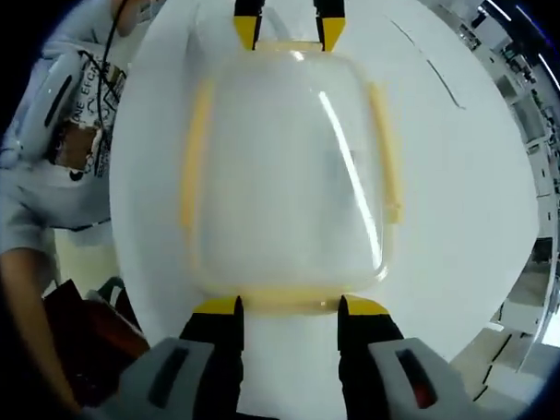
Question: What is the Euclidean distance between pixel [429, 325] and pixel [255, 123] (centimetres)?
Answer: approx 34 cm

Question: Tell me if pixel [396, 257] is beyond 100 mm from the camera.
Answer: Yes

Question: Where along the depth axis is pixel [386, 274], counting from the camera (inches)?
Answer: About 7 in from the camera.

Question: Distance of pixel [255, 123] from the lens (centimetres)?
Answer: Pixel [255, 123] sits about 19 cm away.

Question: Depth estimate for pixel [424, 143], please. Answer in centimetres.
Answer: Around 20 cm.

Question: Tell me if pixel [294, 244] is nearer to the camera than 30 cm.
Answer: Yes

